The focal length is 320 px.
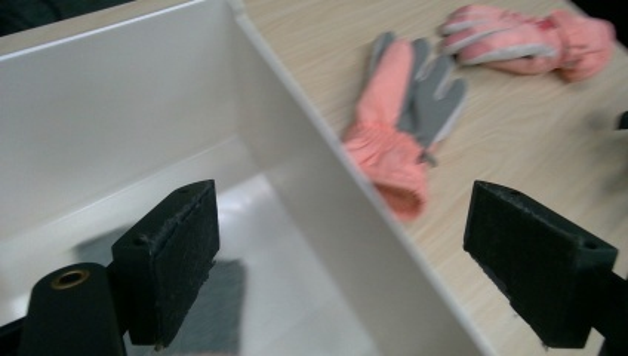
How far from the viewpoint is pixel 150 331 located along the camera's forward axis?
6.6 centimetres

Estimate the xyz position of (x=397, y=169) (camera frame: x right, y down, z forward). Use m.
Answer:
(0.070, -0.007, 0.270)

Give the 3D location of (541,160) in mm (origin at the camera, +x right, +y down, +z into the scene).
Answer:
(257, -20, 361)

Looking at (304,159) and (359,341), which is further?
(359,341)

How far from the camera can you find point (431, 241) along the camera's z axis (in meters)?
0.300

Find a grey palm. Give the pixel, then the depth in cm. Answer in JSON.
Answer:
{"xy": [403, 111], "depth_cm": 30.7}

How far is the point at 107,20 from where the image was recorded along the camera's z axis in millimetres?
340

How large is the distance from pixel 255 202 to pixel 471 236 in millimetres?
218

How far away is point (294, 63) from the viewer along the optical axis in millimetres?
360

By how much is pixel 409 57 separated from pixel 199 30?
7.97 inches

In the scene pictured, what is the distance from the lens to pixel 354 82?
363 millimetres

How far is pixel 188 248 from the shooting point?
0.254 ft

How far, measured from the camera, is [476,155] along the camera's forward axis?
1.145 ft

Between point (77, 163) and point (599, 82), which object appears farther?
point (599, 82)

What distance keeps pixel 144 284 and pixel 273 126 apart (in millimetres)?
179

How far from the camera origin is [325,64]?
36.6 cm

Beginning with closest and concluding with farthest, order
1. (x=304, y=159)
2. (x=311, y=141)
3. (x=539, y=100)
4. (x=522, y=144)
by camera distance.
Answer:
(x=311, y=141)
(x=304, y=159)
(x=522, y=144)
(x=539, y=100)

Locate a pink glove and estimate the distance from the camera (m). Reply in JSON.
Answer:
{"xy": [520, 36], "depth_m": 0.365}

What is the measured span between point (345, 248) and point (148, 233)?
16.9cm
